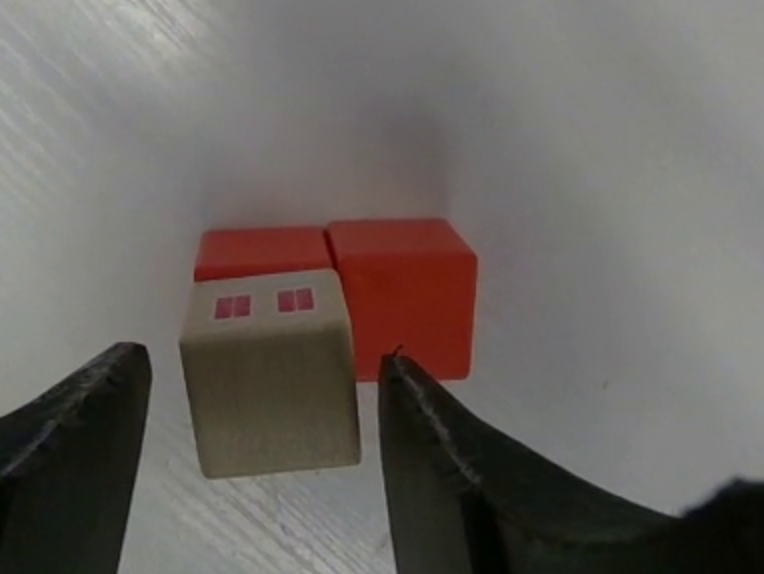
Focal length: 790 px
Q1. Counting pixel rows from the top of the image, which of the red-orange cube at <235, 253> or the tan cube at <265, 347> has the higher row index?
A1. the tan cube

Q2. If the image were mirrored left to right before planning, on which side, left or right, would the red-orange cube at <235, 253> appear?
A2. right

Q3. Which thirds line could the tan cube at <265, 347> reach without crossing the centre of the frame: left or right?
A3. left

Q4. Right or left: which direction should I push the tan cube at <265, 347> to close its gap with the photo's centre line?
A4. right

